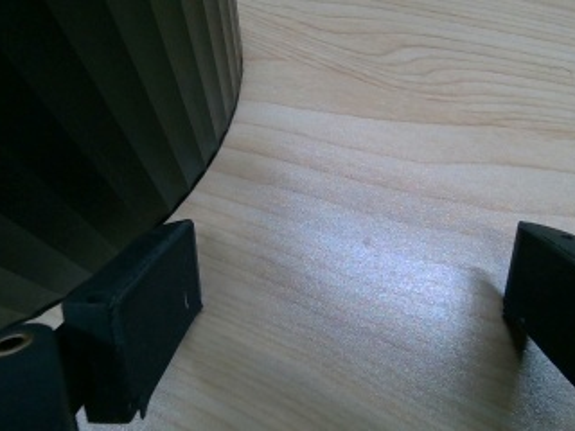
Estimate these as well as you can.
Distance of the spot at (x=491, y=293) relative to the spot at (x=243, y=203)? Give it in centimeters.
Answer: 7 cm
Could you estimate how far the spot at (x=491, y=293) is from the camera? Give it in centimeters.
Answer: 10 cm
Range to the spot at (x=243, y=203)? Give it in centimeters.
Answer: 12 cm
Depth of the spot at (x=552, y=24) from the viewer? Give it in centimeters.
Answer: 15 cm
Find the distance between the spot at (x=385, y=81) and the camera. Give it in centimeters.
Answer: 14 cm
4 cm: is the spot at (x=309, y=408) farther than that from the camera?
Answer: yep
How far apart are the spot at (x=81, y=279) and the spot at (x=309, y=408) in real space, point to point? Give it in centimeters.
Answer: 6 cm
